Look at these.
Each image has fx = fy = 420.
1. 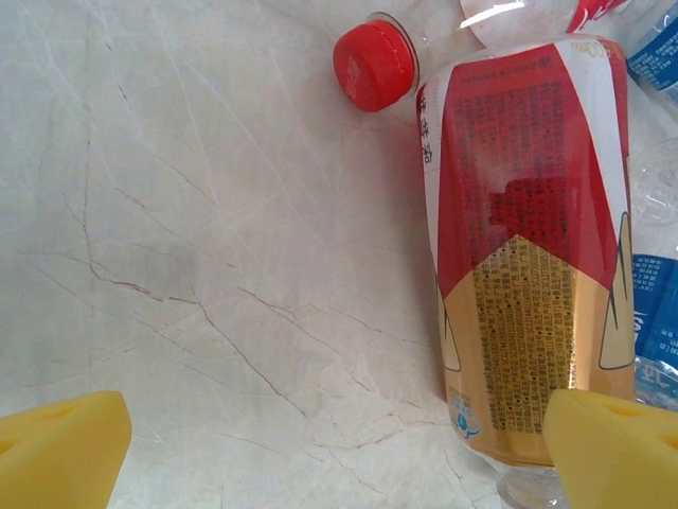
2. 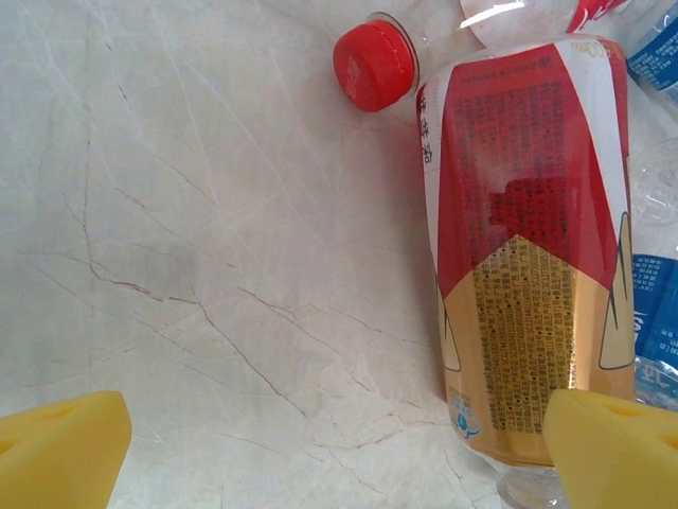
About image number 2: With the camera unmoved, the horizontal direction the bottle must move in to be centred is left.
